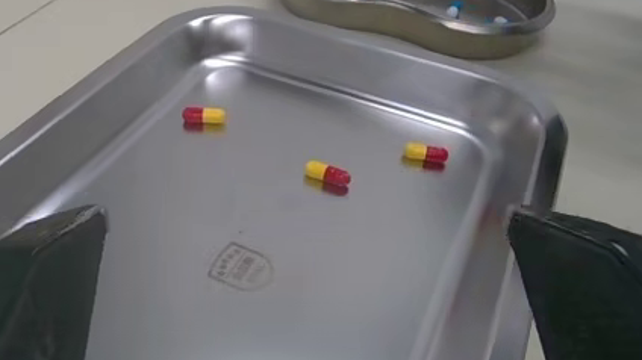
Question: Could you estimate how far the small stamped emblem is from the camera?
Answer: Roughly 9.0 in.

Question: Could you estimate how far the red-yellow capsule @ [320, 171] is from the camera?
Answer: Roughly 10.4 in.

Question: How far do you reckon the red-yellow capsule @ [320, 171] is from the small stamped emblem @ [239, 266]?
Answer: 2.4 in

Question: I'm curious how wide the small stamped emblem is.
Answer: About 0.9 in, judging by the image.

